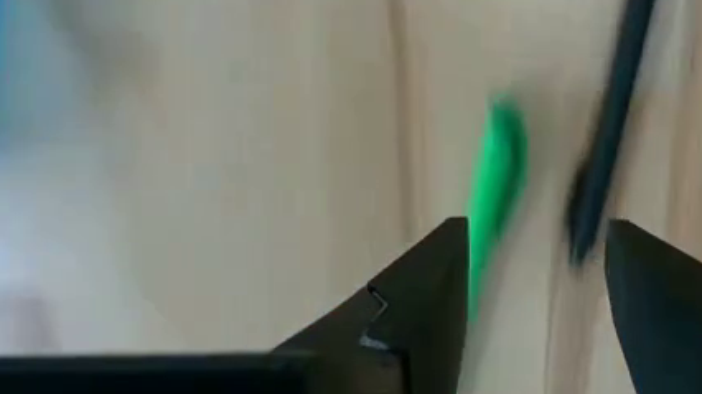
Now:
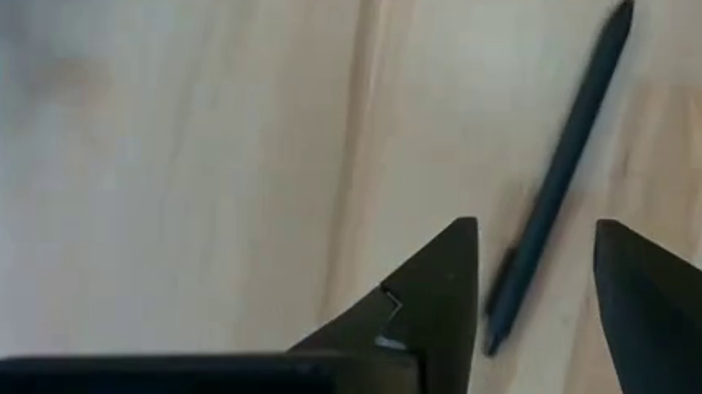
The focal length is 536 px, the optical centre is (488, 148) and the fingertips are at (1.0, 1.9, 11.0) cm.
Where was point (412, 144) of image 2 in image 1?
[460, 64]
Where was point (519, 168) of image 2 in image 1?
[578, 73]
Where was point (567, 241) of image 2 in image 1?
[642, 142]
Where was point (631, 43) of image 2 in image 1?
out of view
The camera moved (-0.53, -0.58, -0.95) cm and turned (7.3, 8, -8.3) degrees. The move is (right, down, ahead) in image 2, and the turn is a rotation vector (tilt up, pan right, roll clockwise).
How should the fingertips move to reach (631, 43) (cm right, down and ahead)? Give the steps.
Same point in image 1: out of view, so can't triangulate
Estimated depth ≈ 20.1 cm
Right of the camera = (x - centre x) × depth / focal length = (631 - 488) × 20.1 / 536 = 5.4 cm
Down from the camera = (y - centre y) × depth / focal length = (43 - 148) × 20.1 / 536 = -3.9 cm
From the fingertips = (right, down, depth) - fingertips = (5.4, -3.9, 20.1) - (1.0, 1.9, 11.0) = (4.4, -5.8, 9.1) cm
If I closed now, would that point be between the fingertips? no
